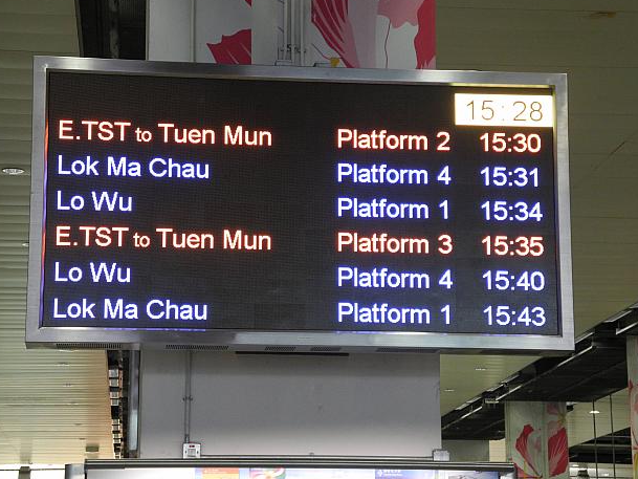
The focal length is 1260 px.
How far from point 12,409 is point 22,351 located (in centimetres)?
705

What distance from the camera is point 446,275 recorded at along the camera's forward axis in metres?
4.56

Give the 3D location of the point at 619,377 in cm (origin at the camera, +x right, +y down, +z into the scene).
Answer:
(550, 253, 2309)

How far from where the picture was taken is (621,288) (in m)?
15.5

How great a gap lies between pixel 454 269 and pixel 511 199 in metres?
0.37

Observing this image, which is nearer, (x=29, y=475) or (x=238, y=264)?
(x=238, y=264)

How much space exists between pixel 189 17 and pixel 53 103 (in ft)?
3.47

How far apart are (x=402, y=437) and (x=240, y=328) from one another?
1038 mm

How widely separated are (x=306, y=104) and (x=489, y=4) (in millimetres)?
3470

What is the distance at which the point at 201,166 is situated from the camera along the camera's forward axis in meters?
4.60

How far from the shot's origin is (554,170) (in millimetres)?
4731

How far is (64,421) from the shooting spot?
27.7 metres

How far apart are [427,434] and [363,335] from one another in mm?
885

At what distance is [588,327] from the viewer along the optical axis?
58.4ft

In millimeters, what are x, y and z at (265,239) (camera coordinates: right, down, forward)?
(-192, 0, 4540)

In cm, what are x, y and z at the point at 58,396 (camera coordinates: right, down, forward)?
(-482, 290, 2334)

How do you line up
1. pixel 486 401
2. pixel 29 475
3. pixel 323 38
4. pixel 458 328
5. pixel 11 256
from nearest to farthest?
1. pixel 458 328
2. pixel 323 38
3. pixel 11 256
4. pixel 486 401
5. pixel 29 475

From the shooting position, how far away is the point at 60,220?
4.41 meters

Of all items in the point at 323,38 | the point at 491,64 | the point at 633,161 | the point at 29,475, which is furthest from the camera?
the point at 29,475

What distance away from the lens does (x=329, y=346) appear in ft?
14.5

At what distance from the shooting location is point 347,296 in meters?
4.50

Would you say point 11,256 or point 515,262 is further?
point 11,256
